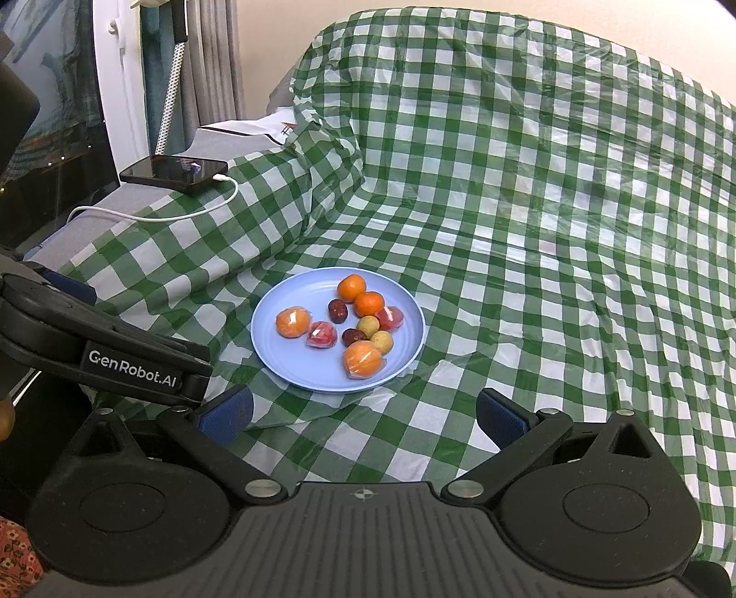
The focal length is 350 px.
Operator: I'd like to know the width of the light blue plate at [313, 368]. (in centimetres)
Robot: 19.7
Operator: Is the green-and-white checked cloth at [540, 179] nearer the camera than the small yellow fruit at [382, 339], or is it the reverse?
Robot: small yellow fruit
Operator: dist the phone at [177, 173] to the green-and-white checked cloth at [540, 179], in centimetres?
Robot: 60.4
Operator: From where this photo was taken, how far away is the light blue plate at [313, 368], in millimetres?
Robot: 364
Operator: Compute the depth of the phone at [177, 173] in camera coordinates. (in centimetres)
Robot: 37.1
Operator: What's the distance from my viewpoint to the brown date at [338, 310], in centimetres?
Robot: 41.0
